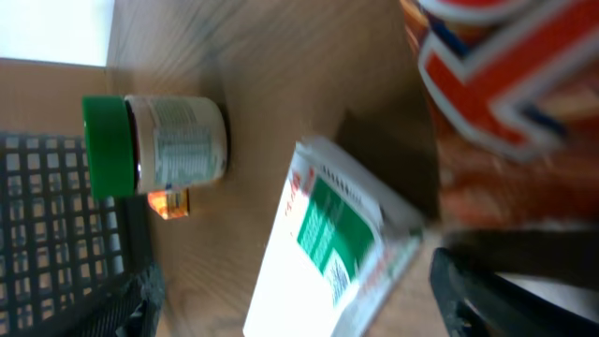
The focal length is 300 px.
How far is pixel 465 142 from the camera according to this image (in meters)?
0.079

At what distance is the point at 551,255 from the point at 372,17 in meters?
0.082

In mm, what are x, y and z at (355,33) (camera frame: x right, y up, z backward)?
(20, 46, -105)

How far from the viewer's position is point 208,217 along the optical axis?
0.240 m

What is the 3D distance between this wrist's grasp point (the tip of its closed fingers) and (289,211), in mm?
26

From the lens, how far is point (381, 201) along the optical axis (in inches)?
3.26

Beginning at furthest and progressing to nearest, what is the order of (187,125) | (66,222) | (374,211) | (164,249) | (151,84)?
(66,222)
(164,249)
(151,84)
(187,125)
(374,211)

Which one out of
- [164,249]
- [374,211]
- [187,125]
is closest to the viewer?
[374,211]

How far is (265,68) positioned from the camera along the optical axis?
5.96 inches

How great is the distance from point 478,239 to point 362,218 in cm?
3.1

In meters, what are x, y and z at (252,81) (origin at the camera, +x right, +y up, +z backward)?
(-0.024, 0.046, -0.163)

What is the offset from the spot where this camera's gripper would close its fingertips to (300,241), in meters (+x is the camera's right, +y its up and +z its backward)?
(0.002, 0.008, -0.014)

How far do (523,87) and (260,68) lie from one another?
0.385ft

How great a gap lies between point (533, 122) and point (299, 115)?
0.086 m

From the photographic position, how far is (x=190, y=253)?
11.44 inches

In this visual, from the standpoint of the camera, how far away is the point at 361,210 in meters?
0.083

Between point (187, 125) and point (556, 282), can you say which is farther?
point (187, 125)

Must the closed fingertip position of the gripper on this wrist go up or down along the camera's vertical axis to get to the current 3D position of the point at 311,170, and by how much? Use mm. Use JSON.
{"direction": "up", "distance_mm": 34}

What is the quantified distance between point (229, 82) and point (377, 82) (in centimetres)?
11.1

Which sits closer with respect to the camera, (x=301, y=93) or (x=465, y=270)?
(x=465, y=270)

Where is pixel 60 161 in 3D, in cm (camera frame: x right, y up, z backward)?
(-36.7, 0.9, -46.7)

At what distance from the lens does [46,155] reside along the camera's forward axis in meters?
0.459

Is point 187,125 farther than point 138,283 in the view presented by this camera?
Yes

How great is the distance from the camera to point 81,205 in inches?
18.41

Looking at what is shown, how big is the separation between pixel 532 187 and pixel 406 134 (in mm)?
35

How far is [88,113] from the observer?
17.1 cm

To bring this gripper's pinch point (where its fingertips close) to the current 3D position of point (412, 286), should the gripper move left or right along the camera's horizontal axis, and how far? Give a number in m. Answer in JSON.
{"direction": "right", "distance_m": 0.038}
